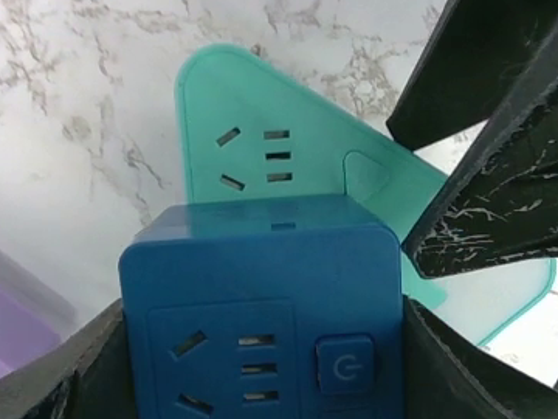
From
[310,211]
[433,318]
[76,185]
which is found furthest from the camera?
[76,185]

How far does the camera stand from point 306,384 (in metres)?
0.128

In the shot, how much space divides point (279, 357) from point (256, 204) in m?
0.054

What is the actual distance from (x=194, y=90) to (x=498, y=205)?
0.089 m

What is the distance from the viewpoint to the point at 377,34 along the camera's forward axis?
0.320 metres

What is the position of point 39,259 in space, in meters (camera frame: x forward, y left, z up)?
(0.295, 0.117, -0.025)

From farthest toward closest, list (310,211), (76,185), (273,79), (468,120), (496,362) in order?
(76,185) → (468,120) → (273,79) → (310,211) → (496,362)

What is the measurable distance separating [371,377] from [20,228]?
223 millimetres

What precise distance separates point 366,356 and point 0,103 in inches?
9.61

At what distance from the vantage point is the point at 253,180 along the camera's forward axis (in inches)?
7.14

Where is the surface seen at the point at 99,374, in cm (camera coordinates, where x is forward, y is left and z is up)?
(10.1, 3.0, -2.8)

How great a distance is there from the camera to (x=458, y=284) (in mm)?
192

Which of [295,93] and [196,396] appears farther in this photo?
[295,93]

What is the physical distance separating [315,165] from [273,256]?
0.063 metres

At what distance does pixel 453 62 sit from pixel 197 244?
107 millimetres

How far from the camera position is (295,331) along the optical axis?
12.6cm

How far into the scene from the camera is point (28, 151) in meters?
0.297

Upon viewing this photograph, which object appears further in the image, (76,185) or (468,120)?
(76,185)

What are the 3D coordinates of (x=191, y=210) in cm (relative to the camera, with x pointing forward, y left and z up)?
(16.8, 2.4, 0.0)

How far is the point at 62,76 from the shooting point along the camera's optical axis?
11.85 inches

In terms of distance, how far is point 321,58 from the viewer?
0.316 m

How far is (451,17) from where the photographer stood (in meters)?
0.178
